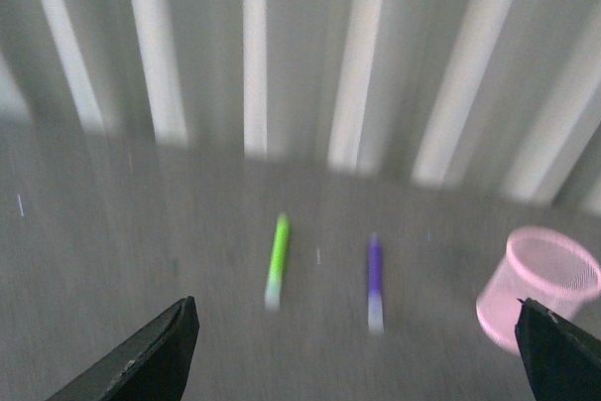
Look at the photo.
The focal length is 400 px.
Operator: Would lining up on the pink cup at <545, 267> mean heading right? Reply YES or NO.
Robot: YES
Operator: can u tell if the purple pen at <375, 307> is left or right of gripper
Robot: The answer is right.
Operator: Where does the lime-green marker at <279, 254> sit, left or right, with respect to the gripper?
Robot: Looks like left.
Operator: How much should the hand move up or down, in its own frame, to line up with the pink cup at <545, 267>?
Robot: Move the gripper 17.2 cm down.
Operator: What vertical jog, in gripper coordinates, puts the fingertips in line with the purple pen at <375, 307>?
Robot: The gripper should go 22.1 cm down.
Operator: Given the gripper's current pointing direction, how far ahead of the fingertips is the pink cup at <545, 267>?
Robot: It's 26.3 cm.
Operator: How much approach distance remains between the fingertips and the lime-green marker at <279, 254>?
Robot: About 31.9 cm along the axis.
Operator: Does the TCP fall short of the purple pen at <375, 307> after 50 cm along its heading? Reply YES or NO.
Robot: NO
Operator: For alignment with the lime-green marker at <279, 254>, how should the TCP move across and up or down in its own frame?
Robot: You'd move 5.4 cm left and 19.1 cm down.
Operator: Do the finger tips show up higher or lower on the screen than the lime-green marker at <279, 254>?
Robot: The finger tips are lower in the photo.
